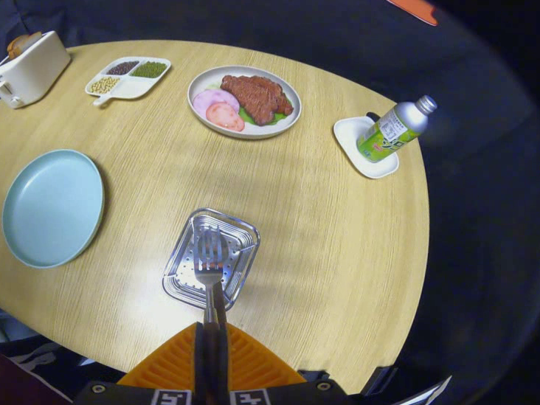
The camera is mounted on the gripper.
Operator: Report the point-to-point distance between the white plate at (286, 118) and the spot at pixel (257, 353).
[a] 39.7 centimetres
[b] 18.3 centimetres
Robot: a
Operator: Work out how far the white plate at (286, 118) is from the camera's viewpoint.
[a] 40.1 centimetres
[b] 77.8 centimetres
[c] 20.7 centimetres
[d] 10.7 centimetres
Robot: a
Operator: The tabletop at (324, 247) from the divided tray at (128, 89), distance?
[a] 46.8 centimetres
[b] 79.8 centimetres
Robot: a
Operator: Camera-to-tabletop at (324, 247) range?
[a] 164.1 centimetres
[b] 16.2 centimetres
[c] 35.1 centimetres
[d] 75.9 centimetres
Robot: c
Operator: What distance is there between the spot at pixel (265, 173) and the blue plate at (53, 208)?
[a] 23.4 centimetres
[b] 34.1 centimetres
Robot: b
